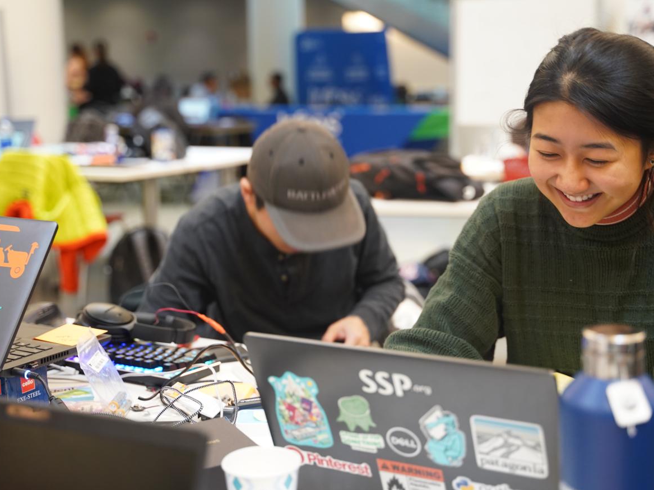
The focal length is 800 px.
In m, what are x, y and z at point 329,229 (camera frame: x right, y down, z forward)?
(0.01, -0.04, 1.81)

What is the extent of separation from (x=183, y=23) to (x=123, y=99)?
23.5 ft

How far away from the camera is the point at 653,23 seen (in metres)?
4.66

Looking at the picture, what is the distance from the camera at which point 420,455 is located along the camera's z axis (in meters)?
0.82

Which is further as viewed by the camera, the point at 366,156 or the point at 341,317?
the point at 366,156

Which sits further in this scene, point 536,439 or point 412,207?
point 412,207

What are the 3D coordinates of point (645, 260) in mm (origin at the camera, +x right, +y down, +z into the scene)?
(547, 26, 1377)

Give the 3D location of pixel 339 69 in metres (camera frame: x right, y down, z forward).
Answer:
(0.16, -2.21, 10.13)

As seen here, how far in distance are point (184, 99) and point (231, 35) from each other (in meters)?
6.86

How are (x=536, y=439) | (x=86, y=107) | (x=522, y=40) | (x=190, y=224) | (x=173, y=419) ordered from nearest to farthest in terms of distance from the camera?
1. (x=536, y=439)
2. (x=173, y=419)
3. (x=190, y=224)
4. (x=522, y=40)
5. (x=86, y=107)

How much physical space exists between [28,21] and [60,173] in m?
3.92

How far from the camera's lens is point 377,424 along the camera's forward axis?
2.75ft

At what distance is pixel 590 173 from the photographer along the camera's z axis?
1246 mm

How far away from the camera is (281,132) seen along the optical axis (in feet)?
6.05

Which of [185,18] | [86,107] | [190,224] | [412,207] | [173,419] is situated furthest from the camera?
[185,18]

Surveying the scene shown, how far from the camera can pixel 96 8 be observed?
52.4 ft

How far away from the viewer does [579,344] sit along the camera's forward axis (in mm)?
1432

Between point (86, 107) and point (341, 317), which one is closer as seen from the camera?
point (341, 317)

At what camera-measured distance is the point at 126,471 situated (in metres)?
0.65

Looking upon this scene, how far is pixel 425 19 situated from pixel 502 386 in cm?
1214

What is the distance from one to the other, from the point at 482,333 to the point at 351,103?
347 inches

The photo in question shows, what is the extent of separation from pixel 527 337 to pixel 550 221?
220 millimetres

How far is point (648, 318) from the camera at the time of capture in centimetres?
139
